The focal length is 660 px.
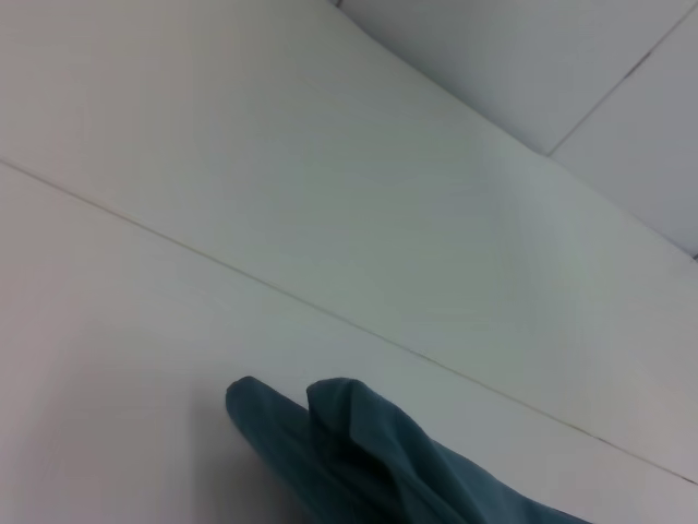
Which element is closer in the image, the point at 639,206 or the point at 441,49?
the point at 441,49

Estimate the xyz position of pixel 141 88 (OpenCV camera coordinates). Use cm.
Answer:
(-13.4, -11.9, 44.9)

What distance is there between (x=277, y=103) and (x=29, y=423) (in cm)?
38.4

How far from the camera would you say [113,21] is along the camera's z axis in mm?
489

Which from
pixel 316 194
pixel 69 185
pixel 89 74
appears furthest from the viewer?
pixel 316 194

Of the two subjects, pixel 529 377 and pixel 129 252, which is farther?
pixel 529 377

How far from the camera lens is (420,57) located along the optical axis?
0.918 meters

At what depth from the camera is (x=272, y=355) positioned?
13.74 inches

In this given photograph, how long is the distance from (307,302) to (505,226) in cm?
37.2

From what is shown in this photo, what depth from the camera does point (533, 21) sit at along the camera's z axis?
0.897 metres

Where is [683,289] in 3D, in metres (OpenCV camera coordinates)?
(0.502, 0.034, 0.986)

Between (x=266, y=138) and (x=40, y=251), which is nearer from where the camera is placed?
(x=40, y=251)

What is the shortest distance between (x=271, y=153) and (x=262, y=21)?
245 millimetres

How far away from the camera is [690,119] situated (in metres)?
1.005

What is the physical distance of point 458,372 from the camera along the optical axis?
451 mm

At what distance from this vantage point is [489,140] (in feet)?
2.944

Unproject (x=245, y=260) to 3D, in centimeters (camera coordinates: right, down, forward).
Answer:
(-5.6, -0.4, 39.1)

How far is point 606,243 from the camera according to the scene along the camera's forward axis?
2.954 feet

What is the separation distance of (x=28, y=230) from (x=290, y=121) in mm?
293

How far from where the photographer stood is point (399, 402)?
389 millimetres

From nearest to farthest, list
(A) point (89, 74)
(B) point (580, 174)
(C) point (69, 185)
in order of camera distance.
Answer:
(C) point (69, 185) → (A) point (89, 74) → (B) point (580, 174)

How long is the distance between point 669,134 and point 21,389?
101.5 cm

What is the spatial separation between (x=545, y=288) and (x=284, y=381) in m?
0.392
